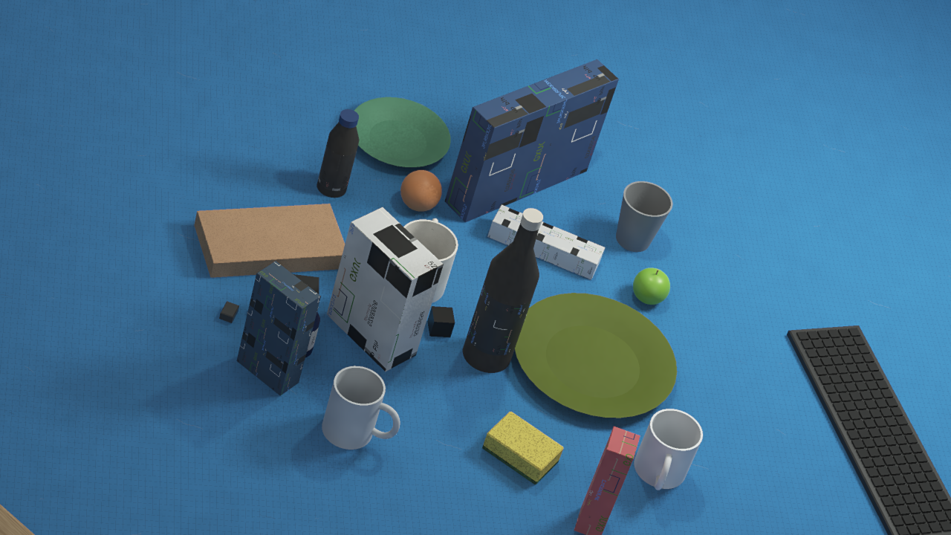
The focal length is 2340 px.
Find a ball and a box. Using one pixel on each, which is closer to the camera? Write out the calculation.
Ball: pixel (420, 190), depth ≈ 375.7 cm
Box: pixel (607, 481), depth ≈ 331.4 cm
Depths: 331.4 < 375.7
Answer: box
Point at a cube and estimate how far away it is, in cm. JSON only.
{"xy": [440, 322], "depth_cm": 359.0}
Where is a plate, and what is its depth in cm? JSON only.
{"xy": [401, 132], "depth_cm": 392.5}
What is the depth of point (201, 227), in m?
3.62
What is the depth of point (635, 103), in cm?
412.7
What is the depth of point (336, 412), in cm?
337.1
